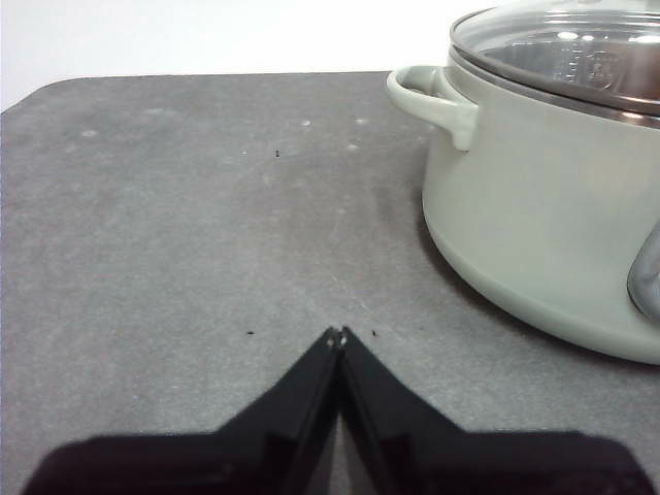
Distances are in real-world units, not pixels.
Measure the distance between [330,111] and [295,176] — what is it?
172 millimetres

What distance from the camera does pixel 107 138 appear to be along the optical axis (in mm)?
504

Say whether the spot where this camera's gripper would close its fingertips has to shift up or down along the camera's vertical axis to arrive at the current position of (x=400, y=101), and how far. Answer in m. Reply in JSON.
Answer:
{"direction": "up", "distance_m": 0.104}

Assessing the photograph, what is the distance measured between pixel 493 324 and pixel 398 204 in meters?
0.145

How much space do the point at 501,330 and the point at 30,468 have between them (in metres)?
0.246

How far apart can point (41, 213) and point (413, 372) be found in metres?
0.323

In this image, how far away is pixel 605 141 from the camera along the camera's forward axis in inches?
7.34

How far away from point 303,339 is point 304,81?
492 mm

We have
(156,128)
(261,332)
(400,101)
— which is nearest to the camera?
(400,101)

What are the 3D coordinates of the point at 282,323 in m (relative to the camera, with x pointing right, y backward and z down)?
(-0.033, -0.279, 0.045)

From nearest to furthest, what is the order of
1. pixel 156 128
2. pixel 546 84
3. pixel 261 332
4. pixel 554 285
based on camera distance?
pixel 546 84, pixel 554 285, pixel 261 332, pixel 156 128

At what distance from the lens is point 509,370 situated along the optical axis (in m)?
0.250

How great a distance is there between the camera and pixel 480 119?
0.231 meters

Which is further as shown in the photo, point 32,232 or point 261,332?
point 32,232

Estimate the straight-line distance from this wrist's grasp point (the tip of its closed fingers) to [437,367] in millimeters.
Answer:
136

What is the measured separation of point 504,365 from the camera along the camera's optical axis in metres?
0.252

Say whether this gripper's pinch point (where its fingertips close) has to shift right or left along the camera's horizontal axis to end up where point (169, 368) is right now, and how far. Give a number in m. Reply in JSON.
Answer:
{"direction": "left", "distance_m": 0.090}

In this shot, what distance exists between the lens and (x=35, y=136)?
1.680 feet

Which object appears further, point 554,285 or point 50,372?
point 50,372

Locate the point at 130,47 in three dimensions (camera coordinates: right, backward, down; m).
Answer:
(-0.300, -0.681, -0.290)

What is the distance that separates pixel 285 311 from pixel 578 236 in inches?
6.50

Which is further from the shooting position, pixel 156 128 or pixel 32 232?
pixel 156 128

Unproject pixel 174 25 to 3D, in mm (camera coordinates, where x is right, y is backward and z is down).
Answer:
(-231, -669, -317)

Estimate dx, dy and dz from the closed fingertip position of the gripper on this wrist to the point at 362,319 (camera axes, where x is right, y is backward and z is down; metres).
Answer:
(0.015, -0.148, 0.016)

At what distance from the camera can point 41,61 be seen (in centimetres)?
68.2

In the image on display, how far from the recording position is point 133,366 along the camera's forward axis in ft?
0.832

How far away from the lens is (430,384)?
0.243m
